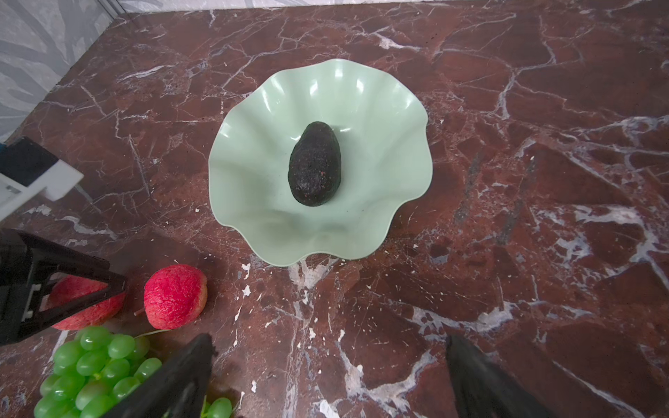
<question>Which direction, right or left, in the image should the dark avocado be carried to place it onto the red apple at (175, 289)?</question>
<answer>Left</answer>
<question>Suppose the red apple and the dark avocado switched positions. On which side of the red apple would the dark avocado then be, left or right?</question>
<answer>Left</answer>
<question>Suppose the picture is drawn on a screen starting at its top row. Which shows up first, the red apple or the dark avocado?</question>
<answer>The dark avocado</answer>
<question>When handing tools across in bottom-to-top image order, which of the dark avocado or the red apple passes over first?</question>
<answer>The red apple</answer>
